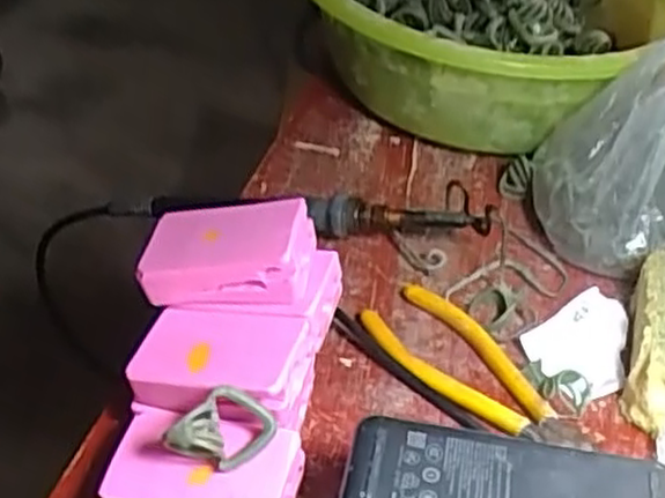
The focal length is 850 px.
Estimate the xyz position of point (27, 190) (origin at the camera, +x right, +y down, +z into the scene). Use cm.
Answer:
(-56.3, -10.3, 170.1)

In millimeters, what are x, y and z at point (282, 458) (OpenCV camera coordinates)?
(-21, 86, 347)

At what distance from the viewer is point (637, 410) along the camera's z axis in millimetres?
399

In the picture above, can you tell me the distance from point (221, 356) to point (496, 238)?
20.2cm

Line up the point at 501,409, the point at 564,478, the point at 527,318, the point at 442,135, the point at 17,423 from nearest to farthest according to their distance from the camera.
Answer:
the point at 564,478 → the point at 501,409 → the point at 527,318 → the point at 442,135 → the point at 17,423

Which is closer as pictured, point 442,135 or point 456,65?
point 456,65

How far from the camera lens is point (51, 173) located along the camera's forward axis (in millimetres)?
1735

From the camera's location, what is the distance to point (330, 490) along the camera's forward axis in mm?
369

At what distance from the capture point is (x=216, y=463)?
13.38 inches

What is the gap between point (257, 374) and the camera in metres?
0.347

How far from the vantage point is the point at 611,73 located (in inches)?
19.34

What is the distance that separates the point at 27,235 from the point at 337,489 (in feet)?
4.647

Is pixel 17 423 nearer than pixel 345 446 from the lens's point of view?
No

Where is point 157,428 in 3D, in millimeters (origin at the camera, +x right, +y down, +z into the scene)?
(-73, 76, 363)

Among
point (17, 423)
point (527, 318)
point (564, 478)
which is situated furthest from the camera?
point (17, 423)

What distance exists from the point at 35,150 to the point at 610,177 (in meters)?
1.530

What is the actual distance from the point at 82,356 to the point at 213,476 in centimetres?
126.1

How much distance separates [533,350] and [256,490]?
0.581 feet

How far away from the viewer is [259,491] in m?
0.334

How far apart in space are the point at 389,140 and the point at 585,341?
0.203 m

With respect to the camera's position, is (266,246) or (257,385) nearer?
(257,385)

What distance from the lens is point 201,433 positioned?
33.1 cm

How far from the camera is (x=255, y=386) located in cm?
34.4
